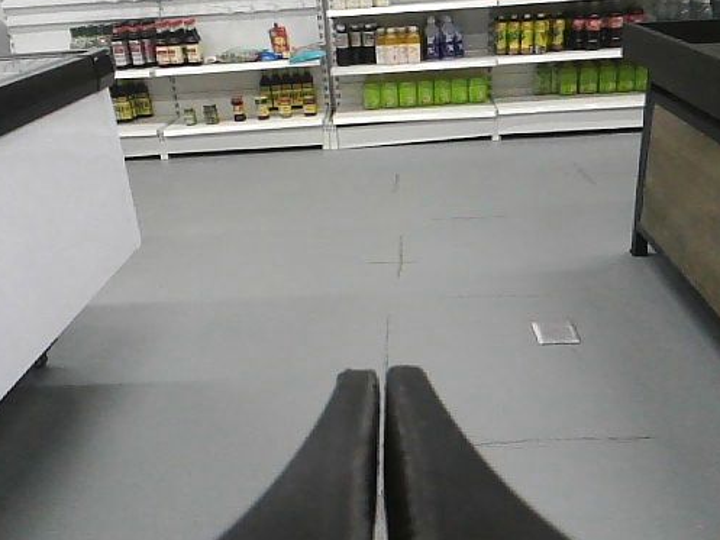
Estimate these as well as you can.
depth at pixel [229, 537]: 7.1 centimetres
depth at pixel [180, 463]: 162.1 centimetres
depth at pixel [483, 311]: 214.0 centimetres
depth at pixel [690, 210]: 191.5 centimetres
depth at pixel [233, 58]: 392.1 centimetres
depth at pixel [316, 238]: 278.7 centimetres
